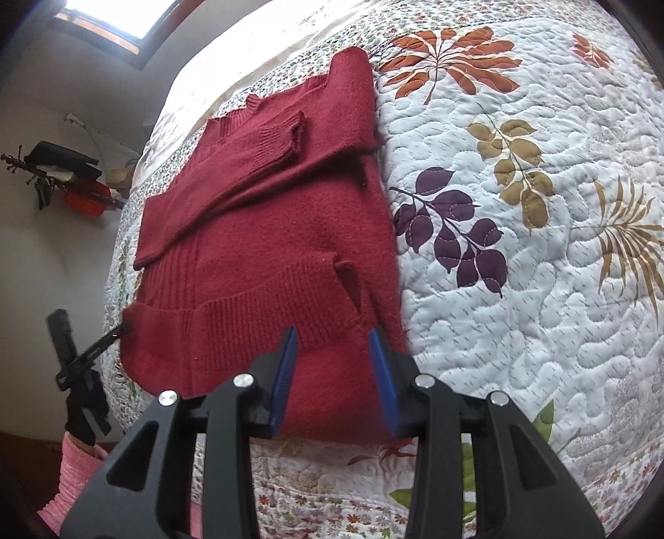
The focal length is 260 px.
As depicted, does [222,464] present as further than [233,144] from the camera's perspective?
No

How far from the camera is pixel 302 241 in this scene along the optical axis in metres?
0.210

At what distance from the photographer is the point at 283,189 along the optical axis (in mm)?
239

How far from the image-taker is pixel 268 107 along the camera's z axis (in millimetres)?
319

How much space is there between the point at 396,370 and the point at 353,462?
0.138 m

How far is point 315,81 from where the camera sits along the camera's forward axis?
27.6 centimetres

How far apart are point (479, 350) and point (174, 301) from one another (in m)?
0.344

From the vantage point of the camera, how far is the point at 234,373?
0.217 m

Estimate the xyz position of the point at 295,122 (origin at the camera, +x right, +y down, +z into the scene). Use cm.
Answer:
(-4.3, -17.0, 24.9)

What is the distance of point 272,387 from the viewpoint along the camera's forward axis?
0.078 m

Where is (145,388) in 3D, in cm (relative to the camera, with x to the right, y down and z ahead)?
(-28.5, 17.4, 27.8)

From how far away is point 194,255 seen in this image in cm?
29.2

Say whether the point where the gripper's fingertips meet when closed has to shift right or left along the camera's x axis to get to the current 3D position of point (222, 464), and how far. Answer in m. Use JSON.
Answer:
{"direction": "left", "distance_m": 0.028}

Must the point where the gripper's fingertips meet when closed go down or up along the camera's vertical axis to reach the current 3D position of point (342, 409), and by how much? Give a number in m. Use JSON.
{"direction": "down", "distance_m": 0.054}

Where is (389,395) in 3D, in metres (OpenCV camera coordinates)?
(0.019, 0.041, 0.077)

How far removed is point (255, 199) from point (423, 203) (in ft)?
0.589

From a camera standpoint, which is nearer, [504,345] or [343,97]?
[504,345]

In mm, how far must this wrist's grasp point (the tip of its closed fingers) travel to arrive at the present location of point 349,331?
40

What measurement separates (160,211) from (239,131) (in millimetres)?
221

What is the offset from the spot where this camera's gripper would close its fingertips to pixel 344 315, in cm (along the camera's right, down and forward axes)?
(0.6, -0.7, 4.3)

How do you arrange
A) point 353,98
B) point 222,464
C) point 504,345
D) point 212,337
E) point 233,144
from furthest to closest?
point 233,144, point 212,337, point 353,98, point 504,345, point 222,464

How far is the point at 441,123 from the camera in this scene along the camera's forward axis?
160 millimetres

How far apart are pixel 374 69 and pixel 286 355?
0.993 ft

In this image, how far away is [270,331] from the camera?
0.206 m

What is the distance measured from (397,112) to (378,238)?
0.119 metres

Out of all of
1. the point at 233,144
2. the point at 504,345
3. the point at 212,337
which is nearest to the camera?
the point at 504,345

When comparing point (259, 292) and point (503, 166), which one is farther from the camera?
point (259, 292)
